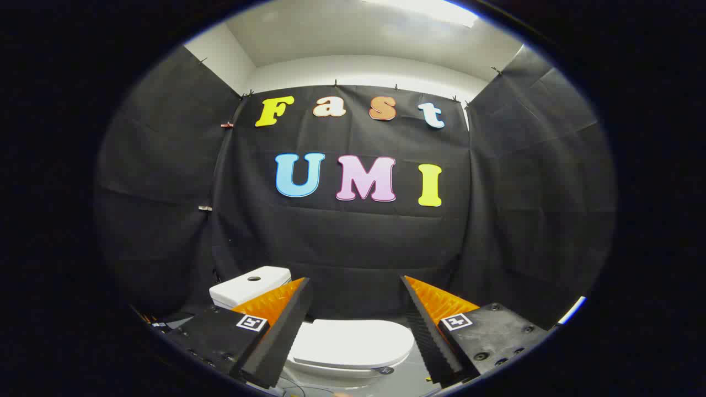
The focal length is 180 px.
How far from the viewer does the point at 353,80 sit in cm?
123.6

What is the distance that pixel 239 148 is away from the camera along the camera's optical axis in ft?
3.42

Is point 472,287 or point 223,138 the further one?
point 223,138

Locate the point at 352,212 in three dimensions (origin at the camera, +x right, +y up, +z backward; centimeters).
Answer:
(-3.3, -4.1, -99.0)

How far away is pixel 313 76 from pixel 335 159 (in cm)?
115.6

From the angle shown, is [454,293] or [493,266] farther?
[454,293]

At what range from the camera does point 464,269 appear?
2.976ft

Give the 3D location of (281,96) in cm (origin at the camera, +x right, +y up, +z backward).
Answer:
(-65.0, 107.1, -116.0)

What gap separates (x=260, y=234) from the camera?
951 millimetres

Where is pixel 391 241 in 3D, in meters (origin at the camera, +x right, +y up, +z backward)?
(0.186, -0.226, -0.967)

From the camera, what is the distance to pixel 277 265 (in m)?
0.93

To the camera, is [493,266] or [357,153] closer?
[493,266]

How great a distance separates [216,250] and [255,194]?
1.784ft

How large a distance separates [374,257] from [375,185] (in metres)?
0.47

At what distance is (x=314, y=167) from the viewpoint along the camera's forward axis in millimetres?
1040

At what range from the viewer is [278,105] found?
113.4 centimetres

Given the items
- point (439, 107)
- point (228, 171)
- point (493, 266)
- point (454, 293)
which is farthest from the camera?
point (439, 107)

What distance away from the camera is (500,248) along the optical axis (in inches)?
28.49

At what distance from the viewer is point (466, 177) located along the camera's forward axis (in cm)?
103.3

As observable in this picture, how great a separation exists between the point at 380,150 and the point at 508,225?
2.972ft

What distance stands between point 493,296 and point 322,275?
977mm

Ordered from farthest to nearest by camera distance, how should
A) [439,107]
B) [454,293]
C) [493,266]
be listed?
[439,107]
[454,293]
[493,266]

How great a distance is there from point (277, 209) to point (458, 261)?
116.4 cm
